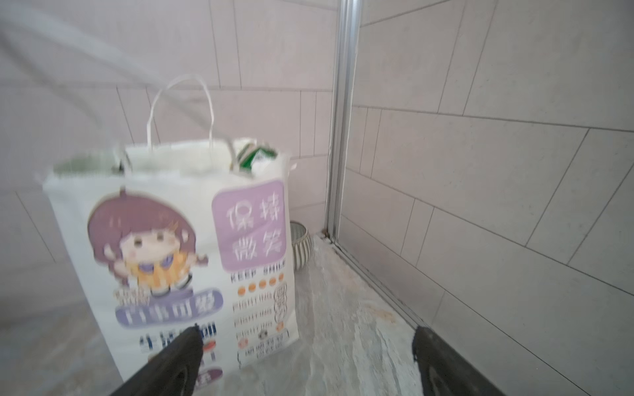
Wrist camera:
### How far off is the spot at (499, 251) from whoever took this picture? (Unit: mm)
The spot at (499, 251) sits about 302 mm away.

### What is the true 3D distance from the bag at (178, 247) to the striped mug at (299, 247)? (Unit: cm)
It comes to 26.5 cm.

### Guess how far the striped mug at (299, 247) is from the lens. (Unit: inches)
17.2 in or so.

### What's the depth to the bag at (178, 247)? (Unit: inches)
The bag at (178, 247) sits about 7.7 in away.

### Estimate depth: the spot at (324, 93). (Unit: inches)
About 19.1 in.

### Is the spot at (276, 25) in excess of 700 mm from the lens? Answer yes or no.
no

